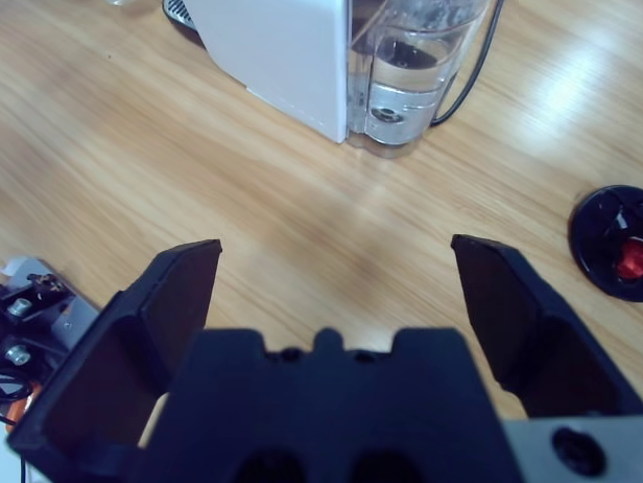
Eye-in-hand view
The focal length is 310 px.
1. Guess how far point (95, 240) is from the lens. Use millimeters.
313 mm from the camera.
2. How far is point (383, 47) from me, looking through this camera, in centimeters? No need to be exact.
20 cm.
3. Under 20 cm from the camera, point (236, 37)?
no
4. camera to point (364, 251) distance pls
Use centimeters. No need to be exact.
Around 29 cm.
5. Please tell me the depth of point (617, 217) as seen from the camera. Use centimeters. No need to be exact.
Maybe 28 cm.
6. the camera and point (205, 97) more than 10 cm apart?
yes
